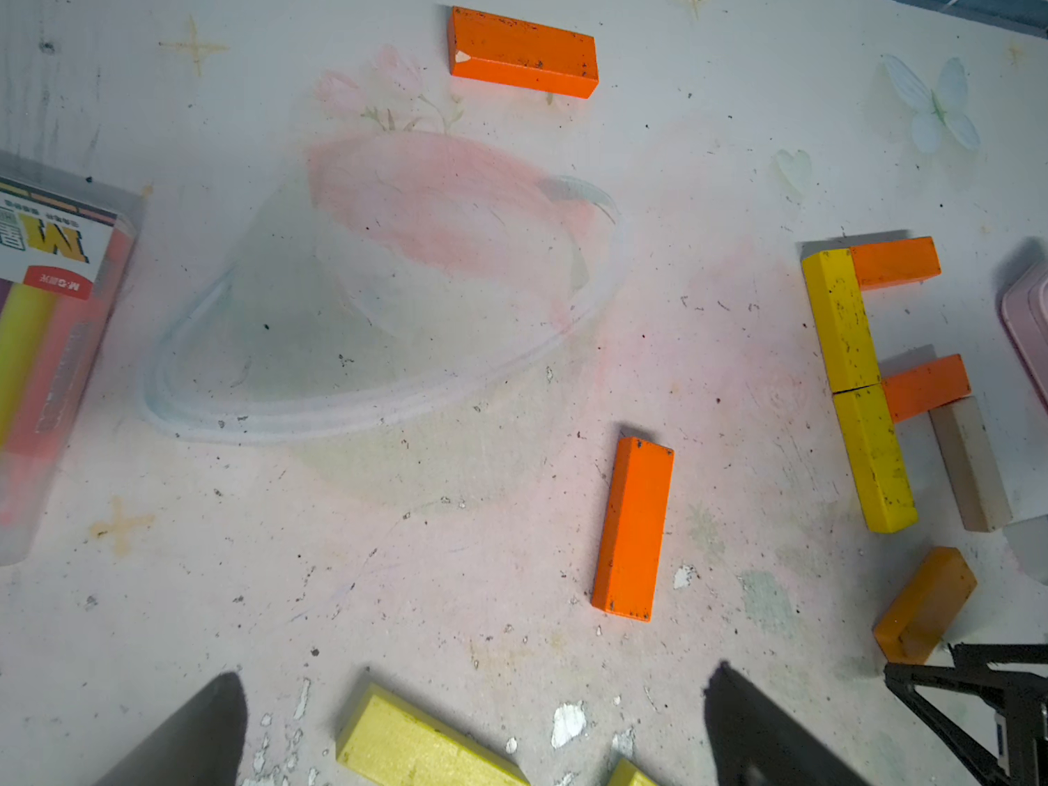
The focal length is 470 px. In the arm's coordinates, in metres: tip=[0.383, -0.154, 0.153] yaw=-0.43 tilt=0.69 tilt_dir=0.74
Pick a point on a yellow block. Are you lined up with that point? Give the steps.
Yellow block: pixel (862, 407)
Going straight down, the gripper lands at: (387, 565)
Error right in the image ≈ 0.302 m
Error up in the image ≈ 0.082 m
Image right, in the arm's axes = (cos(yaw), sin(yaw)) = (cos(-0.43), sin(-0.43)) = (0.909, -0.417)
Image up, in the arm's axes = (-sin(yaw), cos(yaw)) = (0.417, 0.909)
Move = error right * image right + error up * image up = 0.302 * (0.909, -0.417) + 0.082 * (0.417, 0.909) = (0.309, -0.051) m
New position = tip + move = (0.383, -0.154) + (0.309, -0.051) = (0.692, -0.205) m
Distance to move = sqrt(0.309^2 + (-0.051)^2) = 0.313 m
Lined up (within 0.02 m)? 0.313 >= 0.02, so no
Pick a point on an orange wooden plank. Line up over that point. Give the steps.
Orange wooden plank: pixel (928, 387)
Going straight down, the gripper lands at: (387, 565)
Error right in the image ≈ 0.367 m
Error up in the image ≈ 0.099 m
Image right, in the arm's axes = (cos(yaw), sin(yaw)) = (cos(-0.43), sin(-0.43)) = (0.909, -0.417)
Image up, in the arm's axes = (-sin(yaw), cos(yaw)) = (0.417, 0.909)
Move = error right * image right + error up * image up = 0.367 * (0.909, -0.417) + 0.099 * (0.417, 0.909) = (0.375, -0.063) m
New position = tip + move = (0.383, -0.154) + (0.375, -0.063) = (0.758, -0.217) m
Distance to move = sqrt(0.375^2 + (-0.063)^2) = 0.380 m
Lined up before moving (within 0.02 m)? 0.380 >= 0.02, so no
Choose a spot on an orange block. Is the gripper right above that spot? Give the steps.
Orange block: pixel (505, 50)
Going straight down, the gripper lands at: (387, 565)
Error right in the image ≈ 0.055 m
Error up in the image ≈ 0.263 m
Image right, in the arm's axes = (cos(yaw), sin(yaw)) = (cos(-0.43), sin(-0.43)) = (0.909, -0.417)
Image up, in the arm's axes = (-sin(yaw), cos(yaw)) = (0.417, 0.909)
Move = error right * image right + error up * image up = 0.055 * (0.909, -0.417) + 0.263 * (0.417, 0.909) = (0.160, 0.216) m
New position = tip + move = (0.383, -0.154) + (0.160, 0.216) = (0.543, 0.062) m
Distance to move = sqrt(0.160^2 + 0.216^2) = 0.269 m
Lined up (within 0.02 m)? 0.269 >= 0.02, so no
